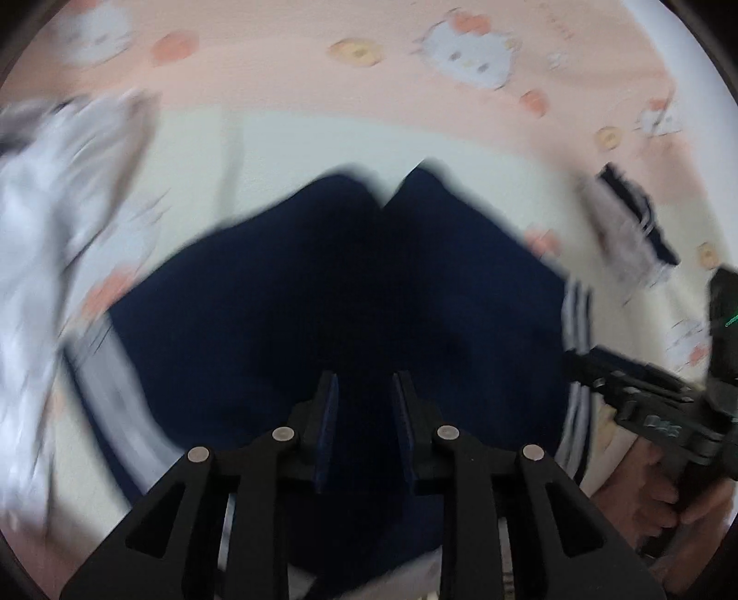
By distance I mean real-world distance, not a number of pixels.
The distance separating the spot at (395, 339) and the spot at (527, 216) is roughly 21.3 cm.
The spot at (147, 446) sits 11.8 cm from the camera.
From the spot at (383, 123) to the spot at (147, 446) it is 33.0 cm.
